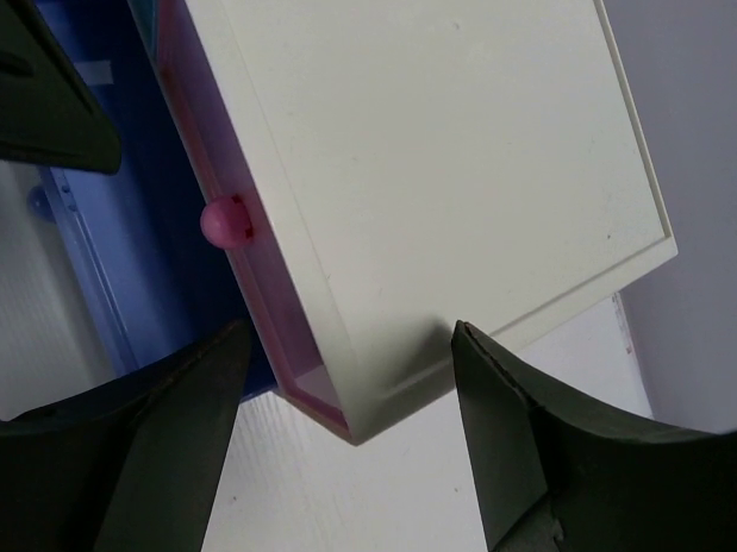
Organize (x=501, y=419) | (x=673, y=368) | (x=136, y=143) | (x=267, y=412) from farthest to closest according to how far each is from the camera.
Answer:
(x=673, y=368) → (x=267, y=412) → (x=136, y=143) → (x=501, y=419)

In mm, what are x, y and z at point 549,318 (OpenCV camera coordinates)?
(65, 15, 168)

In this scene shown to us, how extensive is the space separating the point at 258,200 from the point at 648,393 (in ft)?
1.514

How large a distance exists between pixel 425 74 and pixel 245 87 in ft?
0.199

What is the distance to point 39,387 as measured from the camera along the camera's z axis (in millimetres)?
232

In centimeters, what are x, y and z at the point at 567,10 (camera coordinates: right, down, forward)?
(8.0, -10.7, 18.6)

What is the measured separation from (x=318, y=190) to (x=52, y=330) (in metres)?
0.187

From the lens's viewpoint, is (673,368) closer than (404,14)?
No

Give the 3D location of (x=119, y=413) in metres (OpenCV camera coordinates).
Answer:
(-0.041, 0.023, 0.076)

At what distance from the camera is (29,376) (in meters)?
0.231

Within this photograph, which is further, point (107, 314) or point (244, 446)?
point (244, 446)

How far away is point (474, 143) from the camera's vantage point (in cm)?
16.0

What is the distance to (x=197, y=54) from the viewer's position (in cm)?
13.4

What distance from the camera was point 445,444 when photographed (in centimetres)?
33.4

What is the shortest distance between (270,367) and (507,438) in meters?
0.132

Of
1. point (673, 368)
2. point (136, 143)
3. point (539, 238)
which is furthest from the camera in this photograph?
point (673, 368)

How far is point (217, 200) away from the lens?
15.9 centimetres

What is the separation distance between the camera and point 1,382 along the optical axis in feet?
0.741

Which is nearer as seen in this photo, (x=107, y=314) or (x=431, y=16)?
(x=431, y=16)

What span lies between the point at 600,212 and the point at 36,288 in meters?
0.268

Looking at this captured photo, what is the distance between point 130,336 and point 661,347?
1.447 feet

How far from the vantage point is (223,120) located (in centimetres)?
13.5

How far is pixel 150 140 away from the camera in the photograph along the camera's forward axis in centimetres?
26.2
